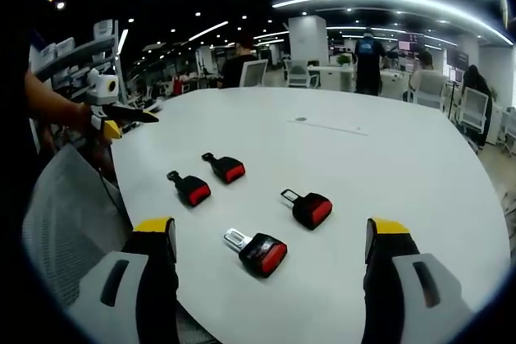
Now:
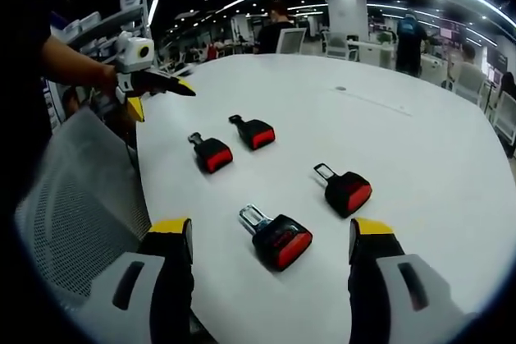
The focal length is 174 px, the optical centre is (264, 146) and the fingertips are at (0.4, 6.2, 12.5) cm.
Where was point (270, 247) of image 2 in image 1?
[254, 260]
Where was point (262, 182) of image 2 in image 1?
[239, 210]
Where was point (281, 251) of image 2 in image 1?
[263, 262]
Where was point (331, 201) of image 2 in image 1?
[299, 218]
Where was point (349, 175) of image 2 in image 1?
[310, 195]
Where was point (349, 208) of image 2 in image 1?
[314, 222]
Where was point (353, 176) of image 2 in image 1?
[314, 195]
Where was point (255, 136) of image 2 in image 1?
[228, 171]
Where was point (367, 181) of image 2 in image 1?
[326, 198]
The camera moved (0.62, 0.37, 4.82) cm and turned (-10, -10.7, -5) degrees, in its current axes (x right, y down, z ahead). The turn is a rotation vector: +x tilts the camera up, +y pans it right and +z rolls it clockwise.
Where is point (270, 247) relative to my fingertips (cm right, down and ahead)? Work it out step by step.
Match in image 1: (254, 260)
Lens distortion: too large to triangulate
Depth ≈ 14.4 cm
Right of the camera ≈ 0.6 cm
Down from the camera ≈ 9.5 cm
Offset = (right, down, depth) - fingertips = (0.6, 9.5, 14.4) - (0.4, 6.2, 12.5) = (0.2, 3.3, 1.9) cm
Between the fingers? no
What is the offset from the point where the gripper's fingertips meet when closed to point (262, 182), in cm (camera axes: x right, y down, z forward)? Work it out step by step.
Match in image 1: (239, 210)
Lens distortion: small
With the camera's turn undone = (239, 210) rotated by (10, 10.7, 5) degrees = (268, 176)
Shift in x = 268 - 262 = 6 px, too small to triangulate
Depth ≈ 25.1 cm
Right of the camera = (x - centre x) * depth / focal length = (262 - 264) * 25.1 / 174 = -0.3 cm
Down from the camera = (y - centre y) * depth / focal length = (182 - 146) * 25.1 / 174 = 5.2 cm
Offset = (right, down, depth) - fingertips = (-0.3, 5.2, 25.1) - (0.4, 6.2, 12.5) = (-0.7, -1.0, 12.6) cm
Between the fingers? no
